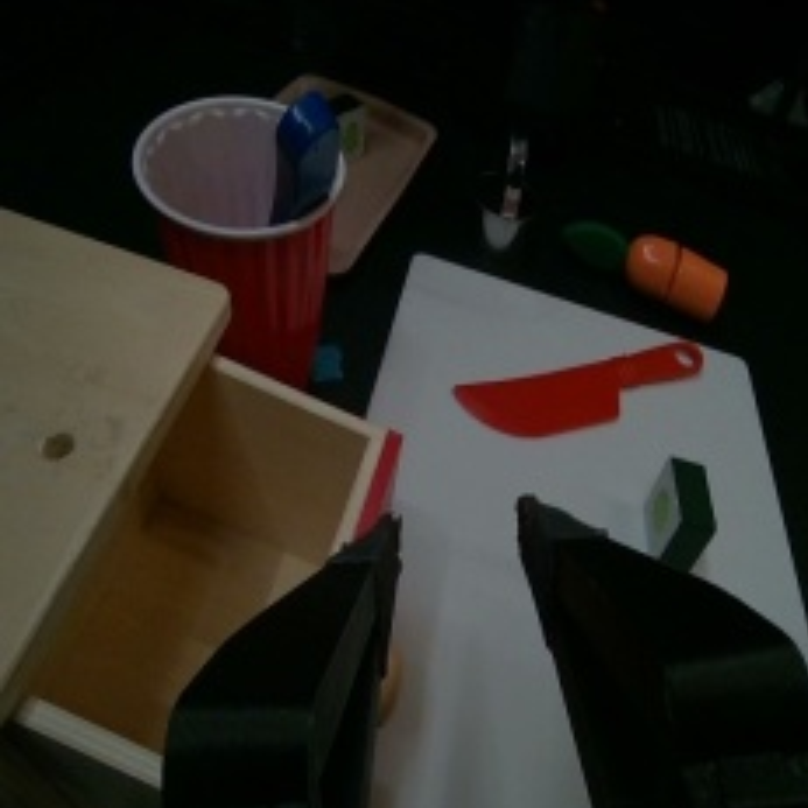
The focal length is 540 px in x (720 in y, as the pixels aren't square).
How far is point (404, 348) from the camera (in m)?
0.365
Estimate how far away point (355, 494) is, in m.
0.190
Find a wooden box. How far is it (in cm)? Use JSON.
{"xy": [159, 491], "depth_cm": 26.6}
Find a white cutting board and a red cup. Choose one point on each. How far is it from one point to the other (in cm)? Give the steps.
White cutting board: at (477, 778), depth ≈ 23.7 cm
Red cup: at (208, 169), depth ≈ 29.1 cm
Difference across the image ≈ 26.5 cm
Depth difference = 29.1 - 23.7 = 5.4 cm
Distance = √(difference across the image² + depth difference²) = √(26.5² + 5.4²) = 27.0 cm
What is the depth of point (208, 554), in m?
0.259
